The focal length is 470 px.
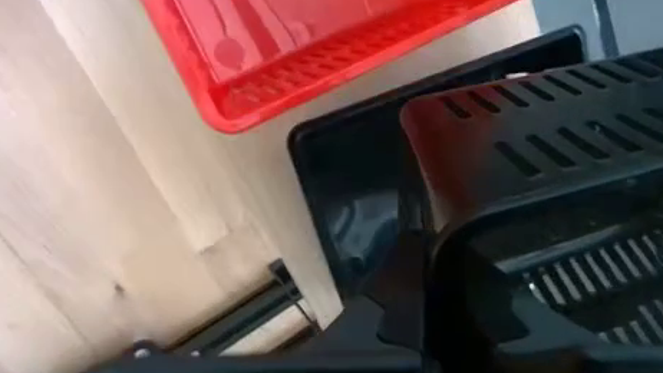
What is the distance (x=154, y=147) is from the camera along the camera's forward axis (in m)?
0.34

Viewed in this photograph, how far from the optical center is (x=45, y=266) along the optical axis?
1.086 ft

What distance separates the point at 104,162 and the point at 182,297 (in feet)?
0.38

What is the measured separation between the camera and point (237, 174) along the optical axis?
36.8 cm

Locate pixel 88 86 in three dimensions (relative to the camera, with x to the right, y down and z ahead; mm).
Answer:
(-161, -67, 324)

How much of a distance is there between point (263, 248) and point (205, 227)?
4.9 centimetres

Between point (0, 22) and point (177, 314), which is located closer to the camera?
point (0, 22)

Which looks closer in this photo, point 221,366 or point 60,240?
point 221,366

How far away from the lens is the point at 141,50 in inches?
13.04

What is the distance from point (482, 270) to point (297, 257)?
322 millimetres

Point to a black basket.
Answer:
(633,213)

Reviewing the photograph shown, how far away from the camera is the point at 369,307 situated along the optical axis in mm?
69

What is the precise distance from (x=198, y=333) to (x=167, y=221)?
9.2 centimetres

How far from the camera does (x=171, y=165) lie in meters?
0.35

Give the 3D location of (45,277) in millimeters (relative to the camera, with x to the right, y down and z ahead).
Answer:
(-193, 62, 332)

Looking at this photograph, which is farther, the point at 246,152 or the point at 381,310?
the point at 246,152

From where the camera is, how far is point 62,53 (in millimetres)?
316

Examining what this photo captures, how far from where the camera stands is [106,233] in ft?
1.12
